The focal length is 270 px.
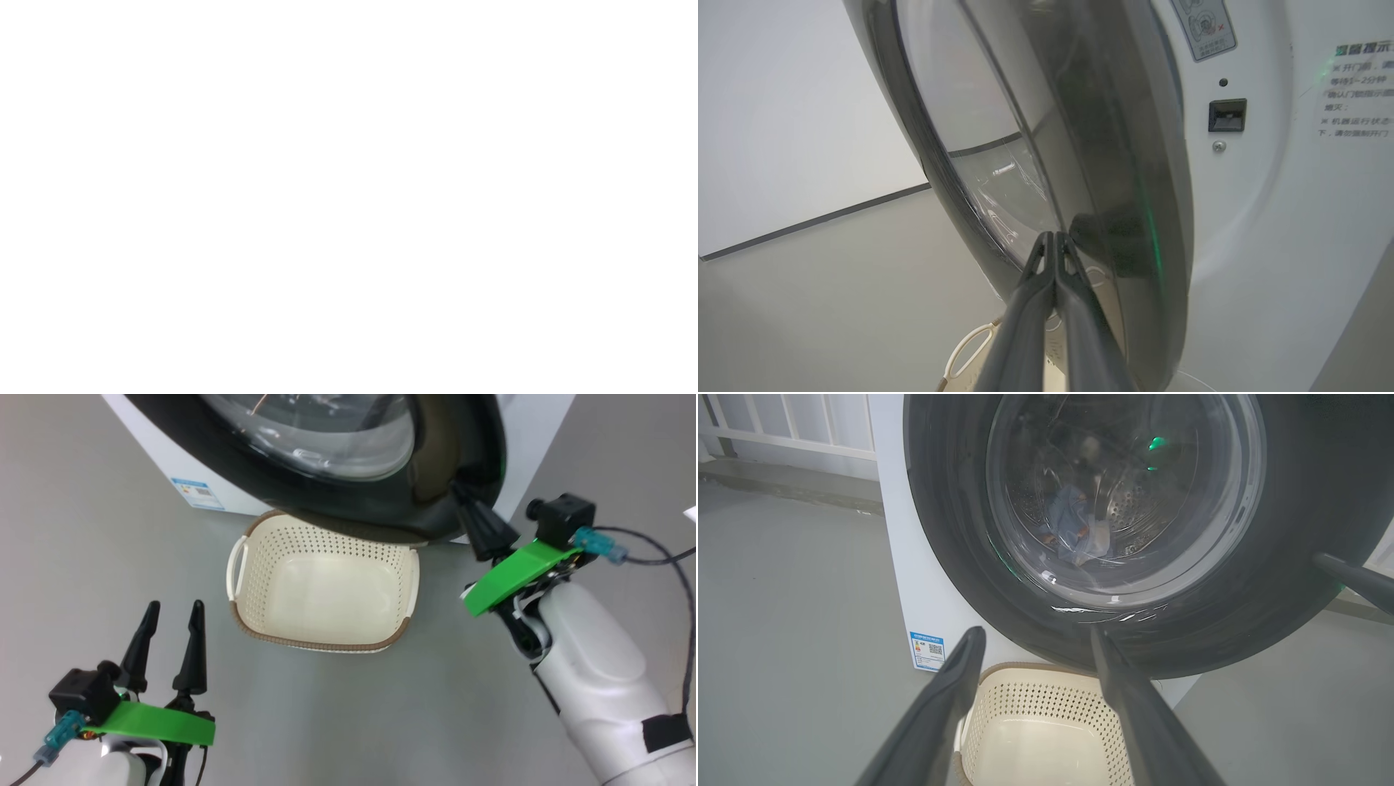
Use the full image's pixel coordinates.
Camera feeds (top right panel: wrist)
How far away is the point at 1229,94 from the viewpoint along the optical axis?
14.9cm

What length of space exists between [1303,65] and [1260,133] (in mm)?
37

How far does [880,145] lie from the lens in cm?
137.5

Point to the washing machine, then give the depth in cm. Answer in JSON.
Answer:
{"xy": [1268, 229], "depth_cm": 15.7}

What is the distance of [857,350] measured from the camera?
64.6 cm

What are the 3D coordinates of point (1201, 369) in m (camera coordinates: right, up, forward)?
(0.159, -0.177, 0.263)

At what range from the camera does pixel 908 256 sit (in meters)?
0.95

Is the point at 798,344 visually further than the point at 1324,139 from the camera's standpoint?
Yes

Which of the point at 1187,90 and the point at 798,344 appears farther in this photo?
the point at 798,344

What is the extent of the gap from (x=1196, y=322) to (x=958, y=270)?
721mm

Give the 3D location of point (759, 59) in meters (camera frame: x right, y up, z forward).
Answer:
(-1.289, 0.614, 1.122)

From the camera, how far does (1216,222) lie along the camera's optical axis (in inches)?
7.36

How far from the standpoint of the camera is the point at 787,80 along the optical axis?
3.894 feet

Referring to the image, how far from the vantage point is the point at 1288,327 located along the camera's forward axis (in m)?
0.18

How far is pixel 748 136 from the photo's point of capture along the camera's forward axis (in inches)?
47.97

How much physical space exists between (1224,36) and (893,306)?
91.8 centimetres

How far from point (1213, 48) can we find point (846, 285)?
117.1cm
